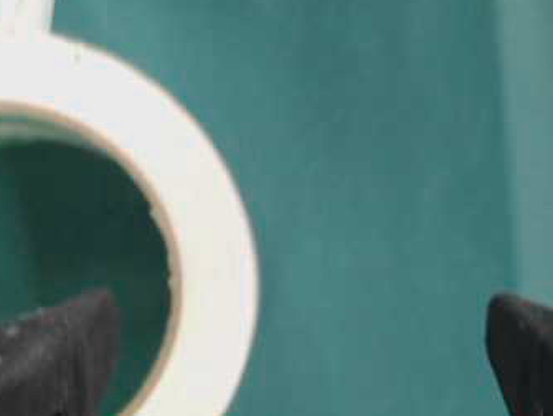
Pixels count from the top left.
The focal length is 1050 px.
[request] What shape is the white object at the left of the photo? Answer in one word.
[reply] Ring
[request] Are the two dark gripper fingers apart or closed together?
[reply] The two dark fingers are wide apart.
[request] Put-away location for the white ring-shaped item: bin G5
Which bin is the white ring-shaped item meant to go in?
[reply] Bin G5
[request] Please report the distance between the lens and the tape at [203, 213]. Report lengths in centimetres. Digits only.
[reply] 22.0
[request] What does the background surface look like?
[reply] A plain teal-green surface
